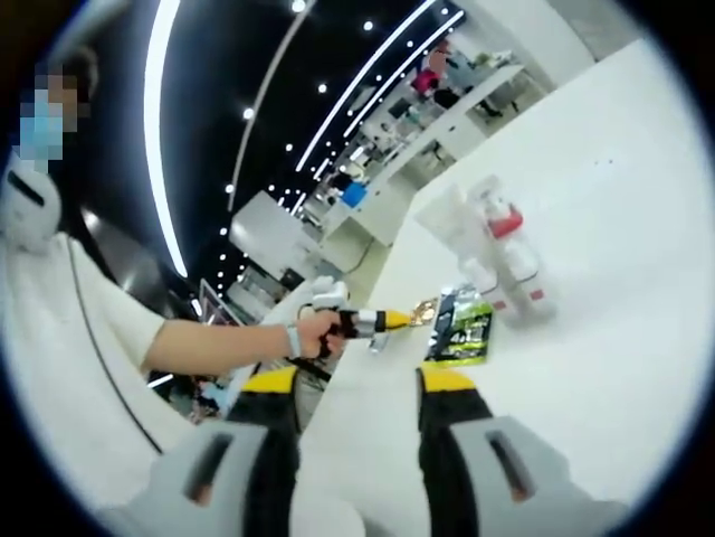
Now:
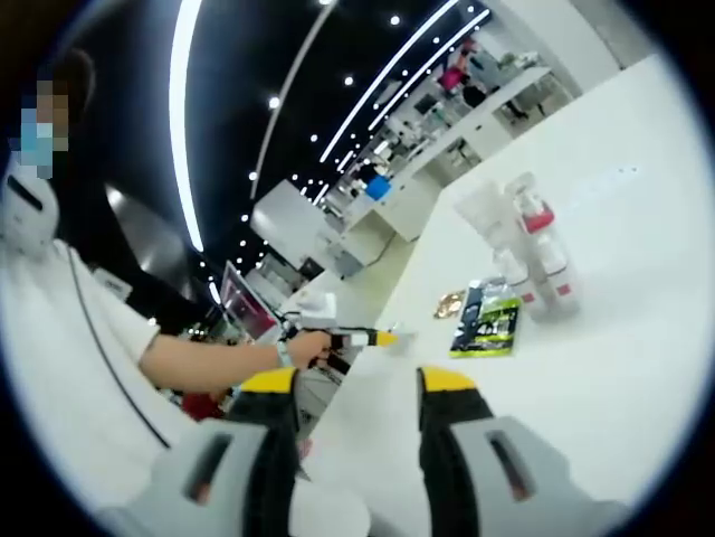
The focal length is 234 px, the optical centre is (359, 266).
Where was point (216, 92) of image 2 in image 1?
[190, 104]
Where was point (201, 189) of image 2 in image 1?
[178, 204]
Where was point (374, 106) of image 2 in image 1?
[349, 113]
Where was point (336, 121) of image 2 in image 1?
[311, 129]
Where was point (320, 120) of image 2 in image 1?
[295, 128]
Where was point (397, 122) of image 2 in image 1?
[371, 127]
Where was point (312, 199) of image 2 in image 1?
[289, 209]
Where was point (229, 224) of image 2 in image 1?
[208, 238]
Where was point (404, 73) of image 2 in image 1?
[378, 78]
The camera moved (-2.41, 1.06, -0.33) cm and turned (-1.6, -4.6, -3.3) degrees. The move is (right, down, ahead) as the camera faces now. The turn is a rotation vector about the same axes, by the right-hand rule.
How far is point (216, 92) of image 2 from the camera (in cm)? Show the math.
Match in image 1: (190, 104)
Lens distortion: too large to triangulate
Depth by eye ≈ 155.7 cm
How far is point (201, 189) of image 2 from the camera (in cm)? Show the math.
Match in image 1: (178, 204)
Lens distortion: too large to triangulate
Depth by eye ≈ 269.9 cm
